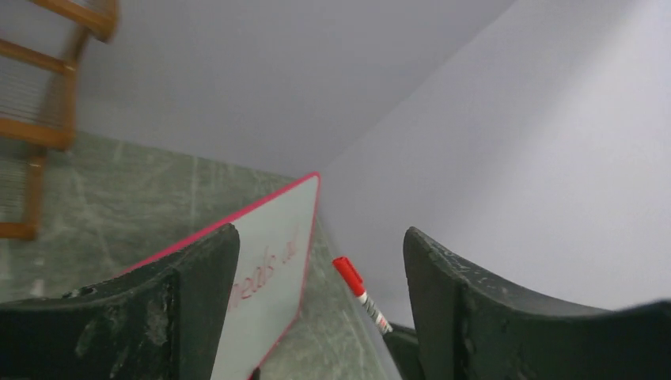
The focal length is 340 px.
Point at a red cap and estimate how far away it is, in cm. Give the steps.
Location: (343, 265)
Edge pixels: (337, 257), (363, 293)
Size in the image = sqrt((363 - 337)^2 + (293 - 257)^2) = 44 px
Physical size: about 4.3 cm
Depth = focal length * physical size / size in the image = 340 * 4.3 / 44 = 33.2 cm
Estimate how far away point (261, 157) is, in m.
0.85
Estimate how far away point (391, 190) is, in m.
0.88
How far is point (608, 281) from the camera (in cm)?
59.2
